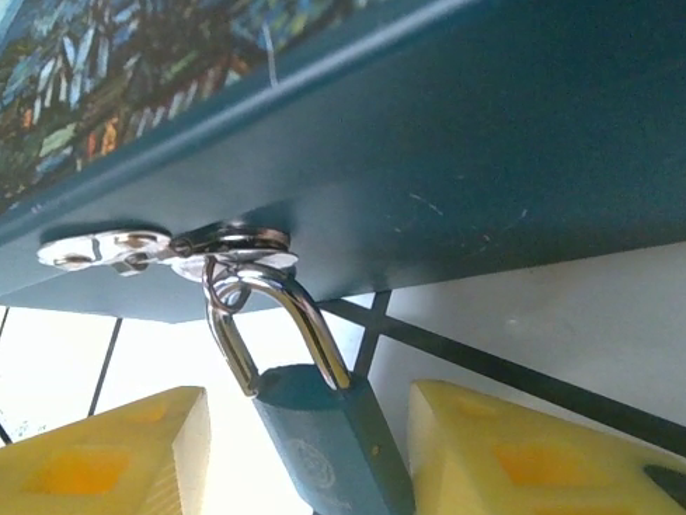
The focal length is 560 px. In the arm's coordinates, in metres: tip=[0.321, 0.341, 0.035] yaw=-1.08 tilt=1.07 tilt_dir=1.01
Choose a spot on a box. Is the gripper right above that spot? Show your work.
Box: at (410, 104)
Where the gripper would land: (309, 412)
Gap right in the picture: about 0.049 m
Gap up in the picture: about 0.018 m
Picture right, in the arm's axes = (cos(yaw), sin(yaw)) = (cos(-1.08), sin(-1.08)) = (0.471, -0.882)
Picture up, in the arm's axes = (-sin(yaw), cos(yaw)) = (0.882, 0.471)
Move = gap right * picture right + gap up * picture up = 0.049 * (0.471, -0.882) + 0.018 * (0.882, 0.471) = (0.039, -0.035) m
Goal = tip + move = (0.321, 0.341) + (0.039, -0.035) = (0.360, 0.306) m
Distance to move = sqrt(0.039^2 + (-0.035)^2) = 0.052 m
Lined up (within 0.02 m)? 0.052 >= 0.02, so no
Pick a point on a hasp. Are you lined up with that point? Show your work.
Hasp: at (152, 246)
Where the gripper would land: (309, 412)
Gap right in the picture: about 0.011 m (measured in the arm's xy plane; from this camera angle, the point appears left of the landing spot)
Gap up in the picture: about 0.017 m
Picture right, in the arm's axes = (cos(yaw), sin(yaw)) = (cos(-1.08), sin(-1.08)) = (0.471, -0.882)
Picture up, in the arm's axes = (-sin(yaw), cos(yaw)) = (0.882, 0.471)
Move = gap right * picture right + gap up * picture up = 0.011 * (0.471, -0.882) + 0.017 * (0.882, 0.471) = (0.020, -0.002) m
Goal = tip + move = (0.321, 0.341) + (0.020, -0.002) = (0.341, 0.339) m
Distance to move = sqrt(0.020^2 + (-0.002)^2) = 0.02010 m
Lined up (within 0.02 m)? 0.02010 >= 0.02, so no
